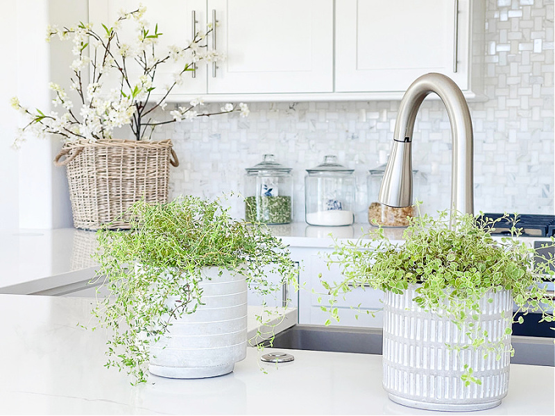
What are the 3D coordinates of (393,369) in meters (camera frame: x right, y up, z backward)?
(0.14, -0.19, -0.83)

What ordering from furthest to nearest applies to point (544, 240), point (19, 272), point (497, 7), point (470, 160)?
point (497, 7)
point (544, 240)
point (19, 272)
point (470, 160)

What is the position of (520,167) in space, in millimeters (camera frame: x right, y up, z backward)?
(1008, 168, -2920)

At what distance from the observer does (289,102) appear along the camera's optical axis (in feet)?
10.4

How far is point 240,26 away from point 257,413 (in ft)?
7.52

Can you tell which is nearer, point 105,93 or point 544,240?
point 544,240

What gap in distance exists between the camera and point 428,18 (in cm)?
263

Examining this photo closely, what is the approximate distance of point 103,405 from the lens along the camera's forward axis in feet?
2.73

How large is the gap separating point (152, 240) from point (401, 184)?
0.37 m

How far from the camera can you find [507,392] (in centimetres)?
84

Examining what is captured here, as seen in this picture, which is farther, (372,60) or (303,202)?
(303,202)

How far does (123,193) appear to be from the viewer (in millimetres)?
2889

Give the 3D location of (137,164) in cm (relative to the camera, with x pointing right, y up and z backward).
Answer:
(-57, 18, -288)

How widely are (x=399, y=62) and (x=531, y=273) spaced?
1.97 metres

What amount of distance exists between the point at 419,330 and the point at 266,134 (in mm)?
2477

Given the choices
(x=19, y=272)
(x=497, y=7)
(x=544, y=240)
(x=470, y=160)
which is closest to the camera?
(x=470, y=160)

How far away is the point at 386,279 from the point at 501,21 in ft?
7.87

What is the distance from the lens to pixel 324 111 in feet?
10.3

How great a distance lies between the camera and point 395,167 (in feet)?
3.38

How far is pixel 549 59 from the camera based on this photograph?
286 centimetres

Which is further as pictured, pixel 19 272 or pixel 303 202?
pixel 303 202

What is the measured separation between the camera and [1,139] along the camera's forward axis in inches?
132

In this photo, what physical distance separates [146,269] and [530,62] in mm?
2426
